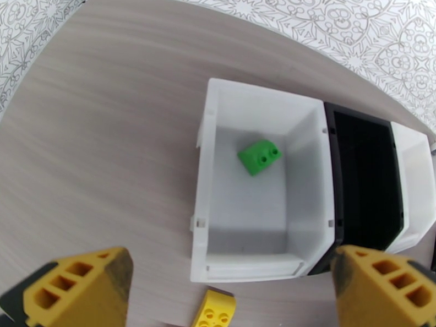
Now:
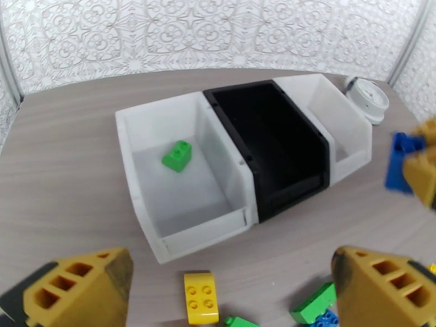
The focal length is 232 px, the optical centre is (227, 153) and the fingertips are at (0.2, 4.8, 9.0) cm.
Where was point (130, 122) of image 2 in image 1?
[224, 98]
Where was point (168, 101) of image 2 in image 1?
[282, 95]
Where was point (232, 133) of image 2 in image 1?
[337, 183]
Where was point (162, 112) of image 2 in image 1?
[269, 104]
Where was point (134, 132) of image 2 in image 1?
[222, 108]
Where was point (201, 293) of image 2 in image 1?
[216, 319]
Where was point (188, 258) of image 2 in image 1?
[222, 284]
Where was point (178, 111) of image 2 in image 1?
[286, 111]
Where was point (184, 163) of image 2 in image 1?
[262, 169]
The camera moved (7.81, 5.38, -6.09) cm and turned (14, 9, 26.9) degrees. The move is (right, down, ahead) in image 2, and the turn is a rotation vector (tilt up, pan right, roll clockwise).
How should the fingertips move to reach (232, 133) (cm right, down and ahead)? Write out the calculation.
Same point in image 1: (337, 183)
Lens distortion: too large to triangulate
Depth by eye ≈ 26.6 cm
Right of the camera = (x - centre x) × depth / focal length = (232 - 227) × 26.6 / 232 = 0.6 cm
Down from the camera = (y - centre y) × depth / focal length = (133 - 153) × 26.6 / 232 = -2.3 cm
From the fingertips = (right, down, depth) - fingertips = (0.6, -2.3, 26.6) - (0.2, 4.8, 9.0) = (0.4, -7.1, 17.6) cm
Between the fingers? no
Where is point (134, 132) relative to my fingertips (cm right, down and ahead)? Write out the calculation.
Same point in image 1: (222, 108)
Lens distortion: small
Without the rotation = (222, 108) rotated by (-14, -9, -26.9) degrees = (180, 179)
Disparity in y = 179 - 132 = 47 px
Pixels from centre = 179 - 153 = 26 px
Depth = (focal length × move down - pixels from centre × move ahead) / disparity = (232 × 5.38 - 26 × (-6.09)) / 47 = (1248.16 - (-158.34)) / 47 = 1406.5 / 47 = 29.9 cm
Right of the camera ≈ -12.9 cm
Down from the camera ≈ -2.9 cm
From the fingertips = (right, down, depth) - fingertips = (-12.9, -2.9, 29.9) - (0.2, 4.8, 9.0) = (-13.1, -7.7, 20.9) cm
Between the fingers? no
